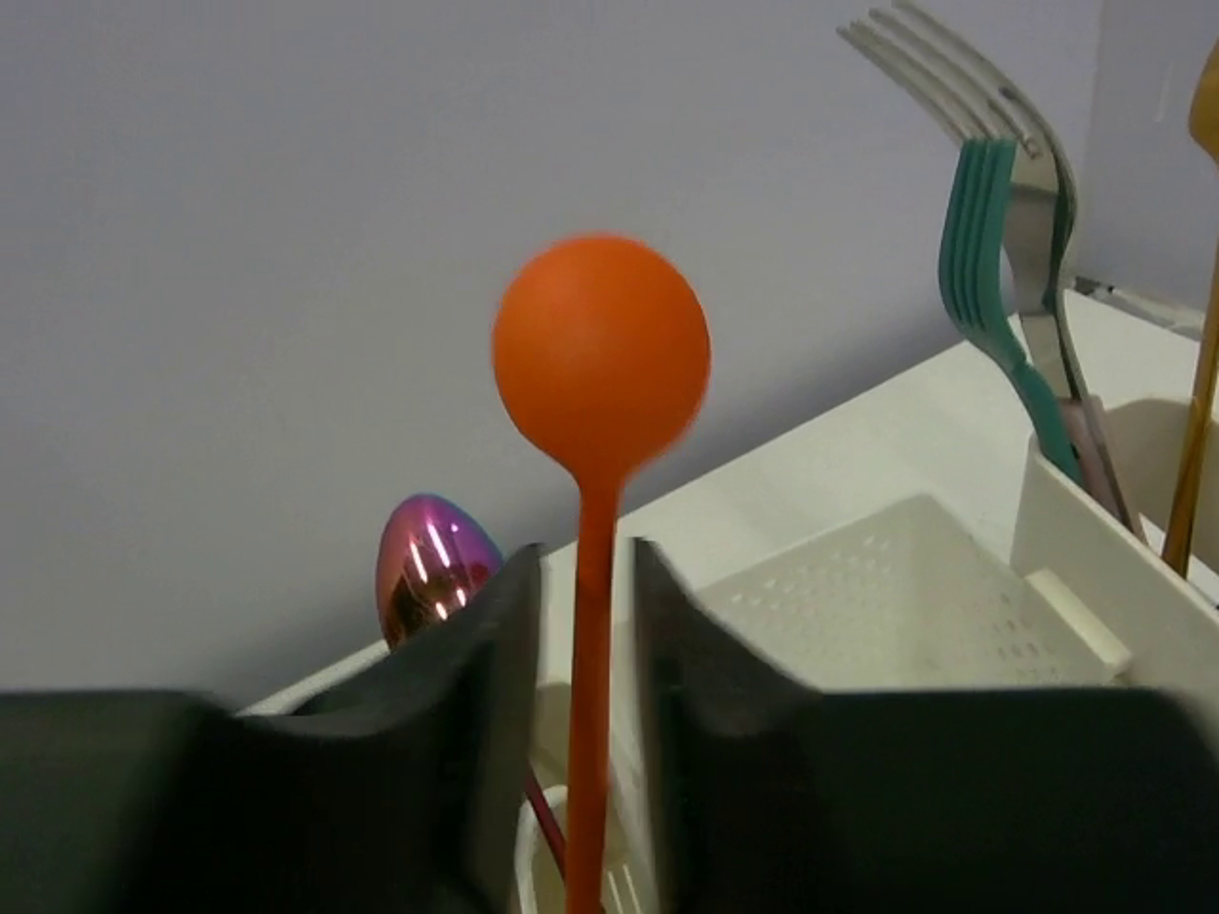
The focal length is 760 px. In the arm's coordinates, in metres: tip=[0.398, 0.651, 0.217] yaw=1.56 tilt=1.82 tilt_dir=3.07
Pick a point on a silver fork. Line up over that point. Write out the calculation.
Silver fork: at (1046, 181)
Going straight down, the gripper lands at: (587, 559)
Offset right in the picture ≈ 0.106 m
Offset up in the picture ≈ 0.046 m
Picture right, in the arm's axes = (cos(yaw), sin(yaw)) = (cos(1.56), sin(1.56)) = (0.011, 1.000)
Picture up, in the arm's axes = (-sin(yaw), cos(yaw)) = (-1.000, 0.011)
Move = offset right × picture right + offset up × picture up = 0.106 × (0.011, 1.000) + 0.046 × (-1.000, 0.011) = (-0.045, 0.107) m
New position = tip + move = (0.398, 0.651) + (-0.045, 0.107) = (0.353, 0.758) m
Length of the move = √((-0.045)² + 0.107²) = 0.116 m
Lined up before the move (within 0.02 m)? 0.116 ≥ 0.02, so no
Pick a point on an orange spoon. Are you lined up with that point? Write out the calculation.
Orange spoon: at (604, 351)
Going straight down, the gripper lands at: (587, 559)
Offset right in the picture ≈ 0.014 m
Offset up in the picture ≈ 0.008 m
Picture right, in the arm's axes = (cos(yaw), sin(yaw)) = (cos(1.56), sin(1.56)) = (0.011, 1.000)
Picture up, in the arm's axes = (-sin(yaw), cos(yaw)) = (-1.000, 0.011)
Move = offset right × picture right + offset up × picture up = 0.014 × (0.011, 1.000) + 0.008 × (-1.000, 0.011) = (-0.008, 0.014) m
New position = tip + move = (0.398, 0.651) + (-0.008, 0.014) = (0.390, 0.665) m
Length of the move = √((-0.008)² + 0.014²) = 0.016 m
Lined up (within 0.02 m)? 0.016 < 0.02, so yes
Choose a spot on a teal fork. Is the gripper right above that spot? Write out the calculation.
Teal fork: at (976, 250)
Going straight down, the gripper lands at: (587, 559)
Offset right in the picture ≈ 0.091 m
Offset up in the picture ≈ 0.042 m
Picture right, in the arm's axes = (cos(yaw), sin(yaw)) = (cos(1.56), sin(1.56)) = (0.011, 1.000)
Picture up, in the arm's axes = (-sin(yaw), cos(yaw)) = (-1.000, 0.011)
Move = offset right × picture right + offset up × picture up = 0.091 × (0.011, 1.000) + 0.042 × (-1.000, 0.011) = (-0.041, 0.091) m
New position = tip + move = (0.398, 0.651) + (-0.041, 0.091) = (0.357, 0.742) m
Length of the move = √((-0.041)² + 0.091²) = 0.100 m
Lined up (within 0.02 m)? 0.100 ≥ 0.02, so no
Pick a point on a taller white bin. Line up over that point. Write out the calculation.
Taller white bin: at (1115, 574)
Going straight down, the gripper lands at: (587, 559)
Offset right in the picture ≈ 0.111 m
Offset up in the picture ≈ 0.011 m
Picture right, in the arm's axes = (cos(yaw), sin(yaw)) = (cos(1.56), sin(1.56)) = (0.011, 1.000)
Picture up, in the arm's axes = (-sin(yaw), cos(yaw)) = (-1.000, 0.011)
Move = offset right × picture right + offset up × picture up = 0.111 × (0.011, 1.000) + 0.011 × (-1.000, 0.011) = (-0.010, 0.111) m
New position = tip + move = (0.398, 0.651) + (-0.010, 0.111) = (0.388, 0.762) m
Length of the move = √((-0.010)² + 0.111²) = 0.111 m
Lined up before the move (within 0.02 m)? 0.111 ≥ 0.02, so no
